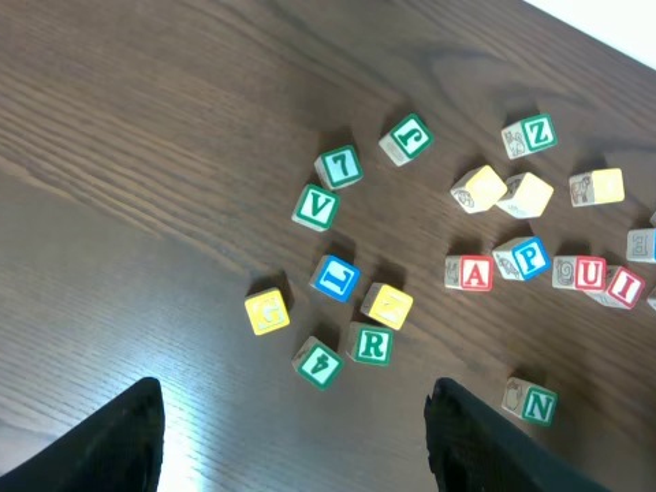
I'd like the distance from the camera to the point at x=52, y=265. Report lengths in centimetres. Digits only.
35.4
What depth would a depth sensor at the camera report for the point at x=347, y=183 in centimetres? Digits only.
38.0
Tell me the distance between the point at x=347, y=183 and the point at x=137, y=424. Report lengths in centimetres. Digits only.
31.9
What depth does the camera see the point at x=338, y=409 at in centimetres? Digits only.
39.9
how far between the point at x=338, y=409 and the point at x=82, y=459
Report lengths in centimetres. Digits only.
36.2
